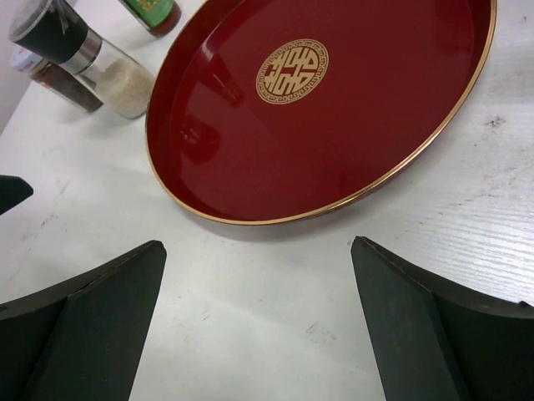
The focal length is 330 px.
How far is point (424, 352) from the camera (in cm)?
8.0
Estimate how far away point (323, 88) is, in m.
0.268
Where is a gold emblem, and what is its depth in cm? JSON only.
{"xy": [295, 68], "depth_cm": 29.0}
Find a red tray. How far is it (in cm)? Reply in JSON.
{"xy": [289, 104], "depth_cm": 27.8}
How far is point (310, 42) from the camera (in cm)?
29.4
